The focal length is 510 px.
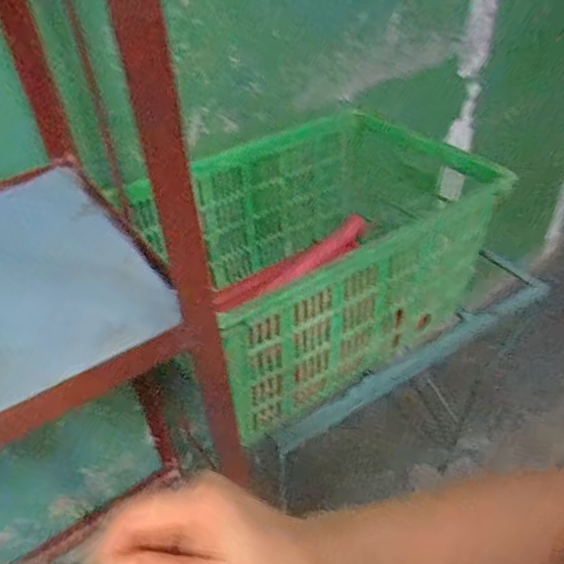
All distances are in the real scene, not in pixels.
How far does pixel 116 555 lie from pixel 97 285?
42.3 cm

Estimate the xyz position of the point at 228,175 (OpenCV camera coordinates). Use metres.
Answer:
(-0.110, -0.218, 1.051)

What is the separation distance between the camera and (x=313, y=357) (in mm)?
841

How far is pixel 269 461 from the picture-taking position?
92.3 centimetres

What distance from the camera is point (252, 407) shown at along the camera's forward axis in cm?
83.3

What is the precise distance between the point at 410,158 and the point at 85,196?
2.213 feet

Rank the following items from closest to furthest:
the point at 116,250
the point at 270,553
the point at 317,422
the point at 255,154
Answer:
the point at 270,553 → the point at 116,250 → the point at 317,422 → the point at 255,154

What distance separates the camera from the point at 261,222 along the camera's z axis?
1.172m

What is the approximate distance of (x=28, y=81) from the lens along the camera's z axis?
29.77 inches

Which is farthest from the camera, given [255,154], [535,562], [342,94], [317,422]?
[342,94]

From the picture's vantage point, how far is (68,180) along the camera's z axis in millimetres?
809

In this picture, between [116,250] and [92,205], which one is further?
[92,205]

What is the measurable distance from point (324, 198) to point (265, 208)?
152 millimetres

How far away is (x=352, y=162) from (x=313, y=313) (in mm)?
526

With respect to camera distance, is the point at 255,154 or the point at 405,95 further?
the point at 405,95

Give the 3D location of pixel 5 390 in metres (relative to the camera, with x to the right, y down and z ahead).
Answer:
(-0.279, 0.109, 0.511)

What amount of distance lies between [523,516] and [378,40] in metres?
0.946

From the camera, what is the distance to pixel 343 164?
1160mm

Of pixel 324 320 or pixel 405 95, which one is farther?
pixel 405 95

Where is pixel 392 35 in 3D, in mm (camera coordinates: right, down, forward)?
(218, -488, 1029)

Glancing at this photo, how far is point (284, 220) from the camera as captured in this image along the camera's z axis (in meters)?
1.208

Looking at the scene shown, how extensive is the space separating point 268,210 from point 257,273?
152 mm

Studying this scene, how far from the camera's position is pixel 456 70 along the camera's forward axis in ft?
4.515
